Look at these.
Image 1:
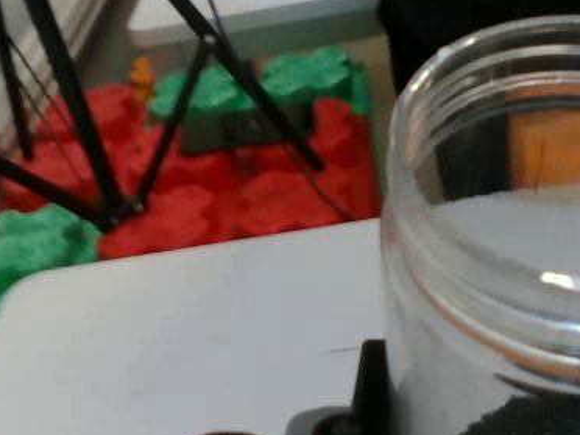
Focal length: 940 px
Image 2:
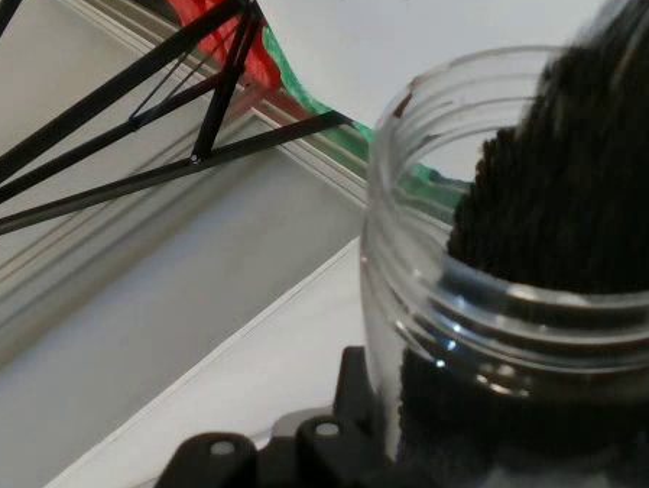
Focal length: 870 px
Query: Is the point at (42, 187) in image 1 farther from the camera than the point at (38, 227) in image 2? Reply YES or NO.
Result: NO.
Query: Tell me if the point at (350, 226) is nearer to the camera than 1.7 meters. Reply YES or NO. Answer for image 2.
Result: YES.
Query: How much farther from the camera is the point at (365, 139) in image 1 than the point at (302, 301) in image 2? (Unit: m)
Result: 0.159 meters.
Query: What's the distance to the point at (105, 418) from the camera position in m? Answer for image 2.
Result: About 0.933 meters.
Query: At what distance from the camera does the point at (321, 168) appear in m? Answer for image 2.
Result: About 1.045 meters.
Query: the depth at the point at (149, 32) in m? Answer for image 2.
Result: About 1.503 meters.
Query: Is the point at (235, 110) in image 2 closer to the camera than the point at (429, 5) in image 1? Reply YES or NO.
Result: NO.
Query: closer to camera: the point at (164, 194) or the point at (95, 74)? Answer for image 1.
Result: The point at (164, 194).
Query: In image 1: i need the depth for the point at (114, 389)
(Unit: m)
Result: About 0.716 meters.
